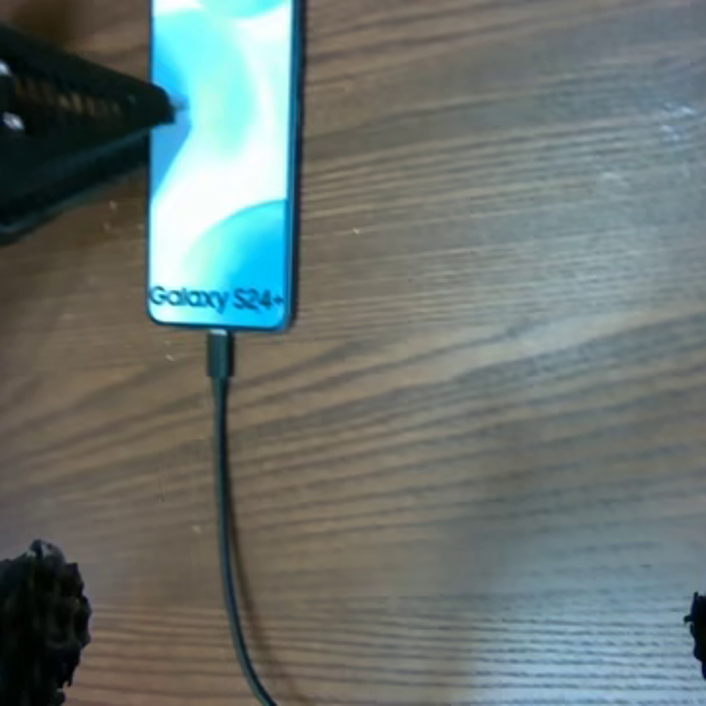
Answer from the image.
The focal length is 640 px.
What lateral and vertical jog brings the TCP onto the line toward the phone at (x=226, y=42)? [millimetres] Left by 78mm / up by 79mm.
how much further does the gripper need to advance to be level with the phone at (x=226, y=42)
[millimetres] 233mm.
